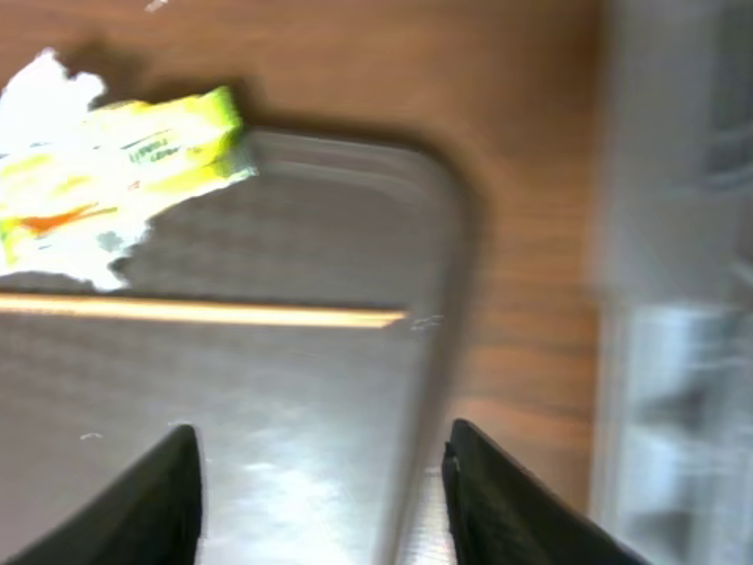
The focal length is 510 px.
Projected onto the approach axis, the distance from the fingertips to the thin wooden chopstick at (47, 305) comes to eighteen centimetres.
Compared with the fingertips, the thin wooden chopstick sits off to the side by fifteen centimetres to the left.
